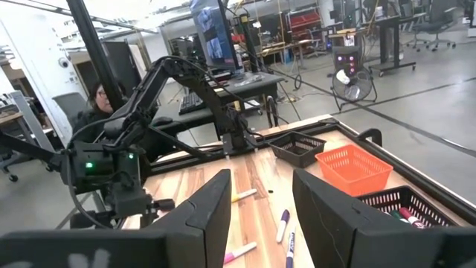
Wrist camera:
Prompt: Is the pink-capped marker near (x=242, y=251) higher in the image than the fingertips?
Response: no

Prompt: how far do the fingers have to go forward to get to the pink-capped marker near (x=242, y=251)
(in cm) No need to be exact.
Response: 26 cm

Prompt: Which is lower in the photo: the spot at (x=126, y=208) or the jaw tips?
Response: the spot at (x=126, y=208)

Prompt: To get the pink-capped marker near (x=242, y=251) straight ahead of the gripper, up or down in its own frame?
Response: down

